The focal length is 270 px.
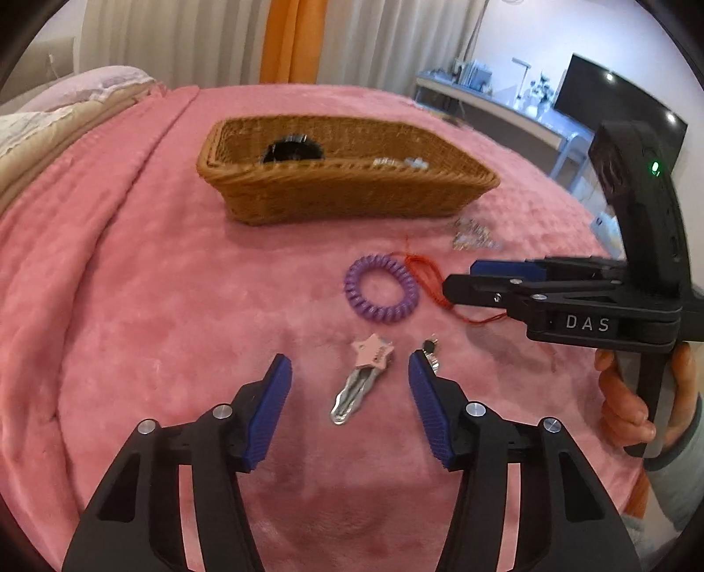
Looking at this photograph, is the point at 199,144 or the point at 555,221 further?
the point at 555,221

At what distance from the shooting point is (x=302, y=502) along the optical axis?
0.289ft

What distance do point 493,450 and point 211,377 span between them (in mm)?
126

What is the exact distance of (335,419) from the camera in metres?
0.119

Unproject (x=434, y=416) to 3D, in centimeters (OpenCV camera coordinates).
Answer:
(2.7, 4.1, 7.9)

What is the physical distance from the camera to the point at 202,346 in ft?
0.424

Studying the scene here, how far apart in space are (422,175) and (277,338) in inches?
6.32

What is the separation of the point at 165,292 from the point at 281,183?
0.106m

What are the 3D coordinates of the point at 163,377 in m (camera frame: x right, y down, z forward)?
(-0.098, 0.045, 0.111)

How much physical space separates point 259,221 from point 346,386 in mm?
146

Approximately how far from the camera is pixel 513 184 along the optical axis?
1.428 ft

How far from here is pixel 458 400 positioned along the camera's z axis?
0.080 meters

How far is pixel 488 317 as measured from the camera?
18.1cm

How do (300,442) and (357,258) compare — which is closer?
(300,442)

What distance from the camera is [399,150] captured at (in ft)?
1.131

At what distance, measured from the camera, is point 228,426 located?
6.7cm

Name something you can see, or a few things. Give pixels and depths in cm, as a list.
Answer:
- pink star (361, 382): 13.4 cm
- wicker basket (347, 193): 20.2 cm
- pink blanket (131, 308): 13.1 cm

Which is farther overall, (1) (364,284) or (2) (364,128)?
(2) (364,128)
